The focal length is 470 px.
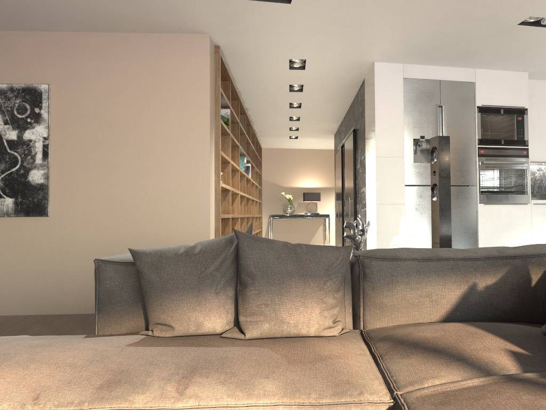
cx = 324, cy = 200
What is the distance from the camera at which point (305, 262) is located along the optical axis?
1730 millimetres

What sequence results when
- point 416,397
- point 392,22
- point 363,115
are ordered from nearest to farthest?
point 416,397
point 392,22
point 363,115

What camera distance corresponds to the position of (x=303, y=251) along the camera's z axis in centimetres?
176

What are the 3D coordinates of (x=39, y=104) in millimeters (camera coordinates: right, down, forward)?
(-2503, -838, 4123)

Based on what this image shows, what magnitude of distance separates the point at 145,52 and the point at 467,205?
12.0 ft

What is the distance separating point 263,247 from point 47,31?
12.2 feet

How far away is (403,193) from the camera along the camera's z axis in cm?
511

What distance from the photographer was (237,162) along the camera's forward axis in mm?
6382

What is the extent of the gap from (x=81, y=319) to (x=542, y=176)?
18.2ft

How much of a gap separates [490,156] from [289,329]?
14.3ft

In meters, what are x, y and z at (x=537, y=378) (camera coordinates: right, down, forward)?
(0.52, 0.44, 1.16)

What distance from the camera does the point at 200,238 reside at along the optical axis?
13.8 feet

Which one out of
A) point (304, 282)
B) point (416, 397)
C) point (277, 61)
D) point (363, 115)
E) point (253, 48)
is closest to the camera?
point (416, 397)

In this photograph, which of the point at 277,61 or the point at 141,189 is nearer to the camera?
the point at 141,189

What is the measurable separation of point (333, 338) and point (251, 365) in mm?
405

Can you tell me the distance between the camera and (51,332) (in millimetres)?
3467

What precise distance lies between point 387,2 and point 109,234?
10.1 feet

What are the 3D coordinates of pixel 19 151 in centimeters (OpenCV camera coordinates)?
(-266, -42, 410)

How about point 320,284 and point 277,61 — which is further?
point 277,61

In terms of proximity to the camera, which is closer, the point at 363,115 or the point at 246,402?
the point at 246,402

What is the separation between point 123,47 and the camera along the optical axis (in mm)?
4212

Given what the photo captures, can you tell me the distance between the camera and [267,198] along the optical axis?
1145 centimetres

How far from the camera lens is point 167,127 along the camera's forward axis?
4215 millimetres
